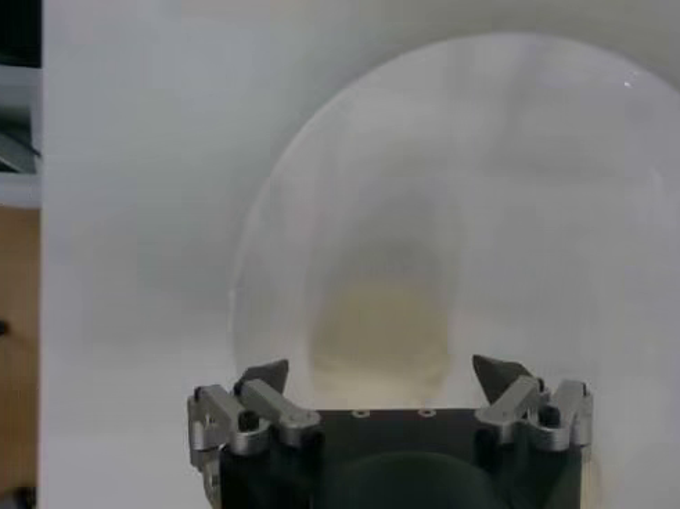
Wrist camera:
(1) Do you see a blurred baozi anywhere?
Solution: yes
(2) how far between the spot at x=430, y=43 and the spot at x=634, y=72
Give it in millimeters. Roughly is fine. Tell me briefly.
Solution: About 116 millimetres, straight-line.
